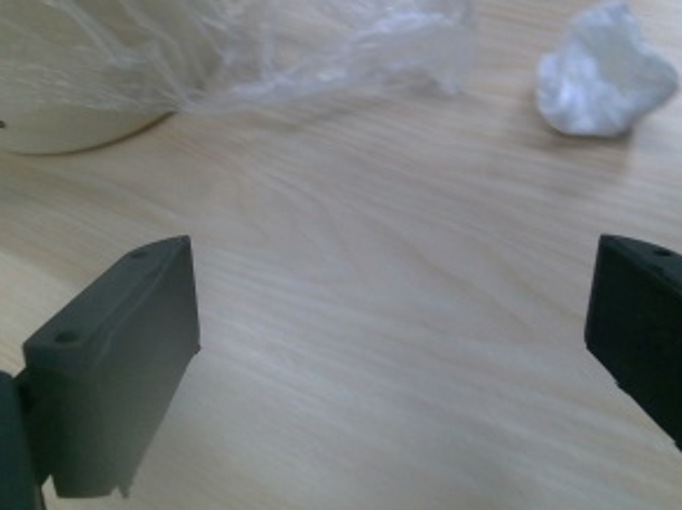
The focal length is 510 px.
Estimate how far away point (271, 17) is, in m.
0.22
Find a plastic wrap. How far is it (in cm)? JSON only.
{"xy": [140, 31], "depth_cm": 17.6}
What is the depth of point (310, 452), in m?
0.15
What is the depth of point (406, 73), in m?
0.22
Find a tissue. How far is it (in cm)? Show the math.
Pixel: (608, 80)
Endpoints: (566, 35), (633, 125)
Size in the image = sqrt((633 - 566)^2 + (125 - 35)^2) = 112 px
True size ≈ 4.5 cm
Depth = focal length * true size / size in the image = 510 * 4.5 / 112 = 20.5 cm
